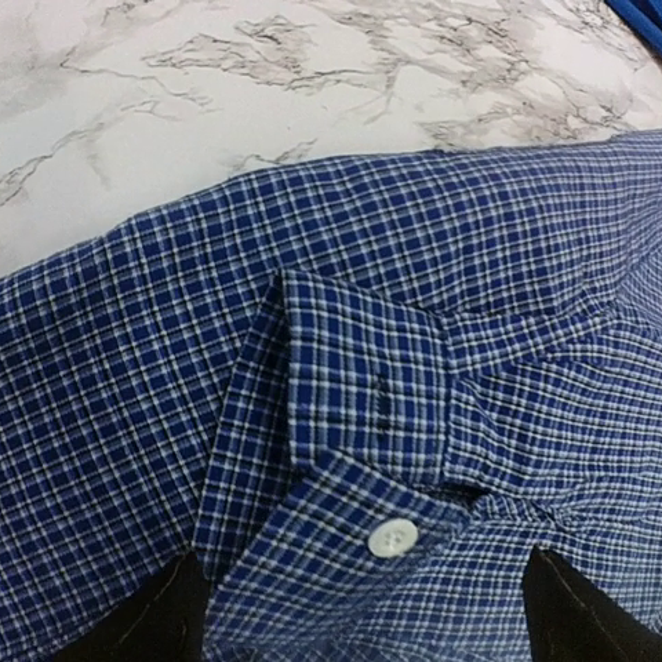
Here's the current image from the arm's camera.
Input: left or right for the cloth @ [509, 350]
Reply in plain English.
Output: Relative to my fingers, the cloth @ [509, 350] is on my right.
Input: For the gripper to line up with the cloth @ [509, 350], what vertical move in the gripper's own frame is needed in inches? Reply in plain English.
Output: The up/down offset of the cloth @ [509, 350] from the tool axis, in the tool frame, is 0.8 inches up.
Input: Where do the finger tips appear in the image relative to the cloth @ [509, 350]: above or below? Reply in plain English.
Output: The finger tips appear below the cloth @ [509, 350] in the image.
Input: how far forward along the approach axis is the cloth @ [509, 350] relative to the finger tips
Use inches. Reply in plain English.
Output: Along where the gripper points, the separation between its tips and the cloth @ [509, 350] is 3.0 inches.
